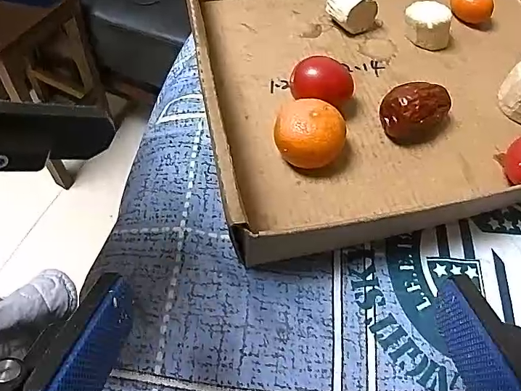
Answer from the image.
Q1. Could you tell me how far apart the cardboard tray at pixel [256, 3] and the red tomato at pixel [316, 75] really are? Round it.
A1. ~4 in

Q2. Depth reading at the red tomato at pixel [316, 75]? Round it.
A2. About 9 in.

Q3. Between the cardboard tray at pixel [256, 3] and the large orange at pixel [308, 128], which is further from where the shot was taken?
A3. Looks like the cardboard tray.

